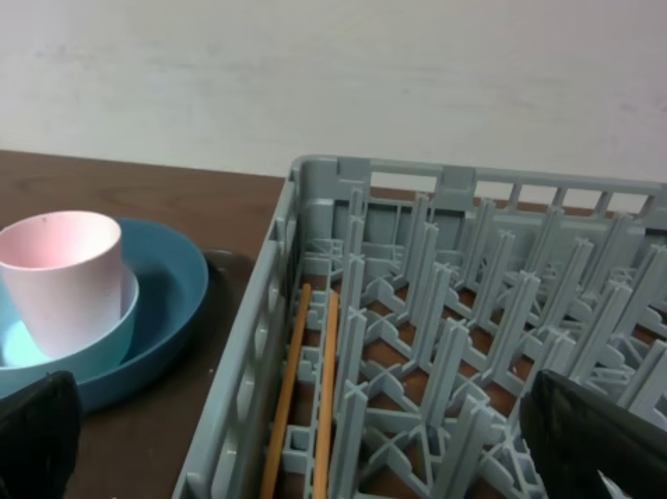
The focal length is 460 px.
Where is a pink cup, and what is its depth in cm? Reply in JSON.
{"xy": [55, 253], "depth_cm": 31.4}
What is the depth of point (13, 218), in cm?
49.9
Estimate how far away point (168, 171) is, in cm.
62.6
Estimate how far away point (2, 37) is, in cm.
59.0
